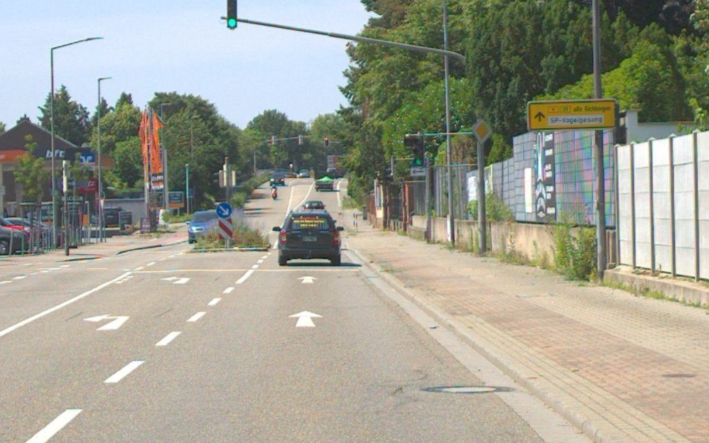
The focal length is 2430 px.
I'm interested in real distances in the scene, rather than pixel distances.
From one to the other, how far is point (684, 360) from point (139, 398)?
5.25m

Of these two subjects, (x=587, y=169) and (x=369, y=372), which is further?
(x=587, y=169)

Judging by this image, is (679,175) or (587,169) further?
(587,169)

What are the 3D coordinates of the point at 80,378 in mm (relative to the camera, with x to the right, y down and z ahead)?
(-2435, 1380, 21588)

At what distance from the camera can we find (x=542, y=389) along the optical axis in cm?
1968

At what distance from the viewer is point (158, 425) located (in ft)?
54.6

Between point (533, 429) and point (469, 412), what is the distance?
145 cm

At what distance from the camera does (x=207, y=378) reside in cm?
2125

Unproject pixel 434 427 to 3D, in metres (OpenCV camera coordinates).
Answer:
(0.54, 1.37, 16.23)

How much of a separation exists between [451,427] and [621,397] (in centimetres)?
209

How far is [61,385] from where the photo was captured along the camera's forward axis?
20.6 meters

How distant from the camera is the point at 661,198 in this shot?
3846 cm

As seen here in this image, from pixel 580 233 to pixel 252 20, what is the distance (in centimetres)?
2085

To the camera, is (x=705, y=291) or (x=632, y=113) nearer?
(x=705, y=291)

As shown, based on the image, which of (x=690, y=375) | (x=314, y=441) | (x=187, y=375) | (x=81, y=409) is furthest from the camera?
(x=187, y=375)

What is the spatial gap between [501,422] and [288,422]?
1455 mm

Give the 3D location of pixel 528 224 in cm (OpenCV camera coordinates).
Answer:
(431, 9, 6053)

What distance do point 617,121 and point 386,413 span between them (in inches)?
955

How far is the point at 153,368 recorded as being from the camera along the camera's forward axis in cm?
2260

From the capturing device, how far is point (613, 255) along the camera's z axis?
4293cm

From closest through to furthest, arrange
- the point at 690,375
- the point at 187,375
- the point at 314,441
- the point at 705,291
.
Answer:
the point at 314,441 < the point at 690,375 < the point at 187,375 < the point at 705,291

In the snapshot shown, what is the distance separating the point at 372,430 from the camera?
52.9 ft

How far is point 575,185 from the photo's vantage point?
164ft
